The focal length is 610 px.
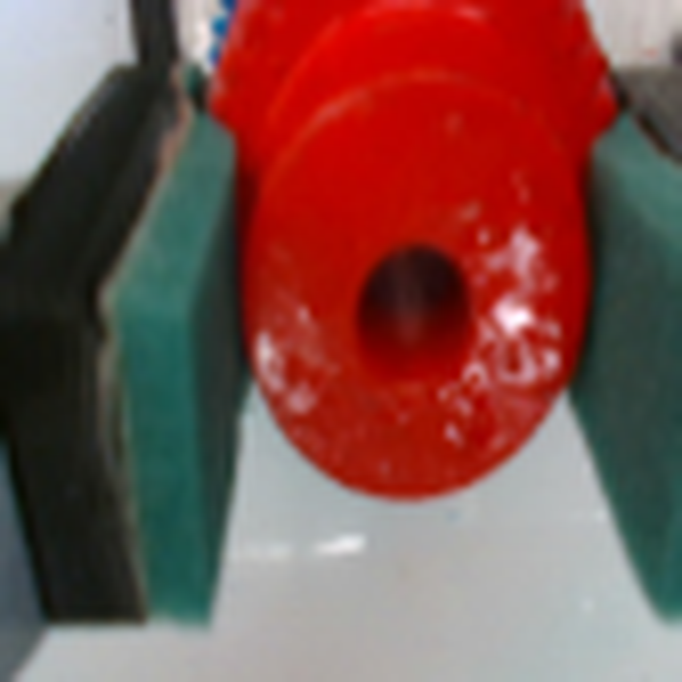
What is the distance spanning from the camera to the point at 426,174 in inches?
3.70

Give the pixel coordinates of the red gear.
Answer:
(418, 280)

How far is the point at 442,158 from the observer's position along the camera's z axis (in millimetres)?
93

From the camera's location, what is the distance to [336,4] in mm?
101

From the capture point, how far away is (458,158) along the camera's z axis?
0.094 m
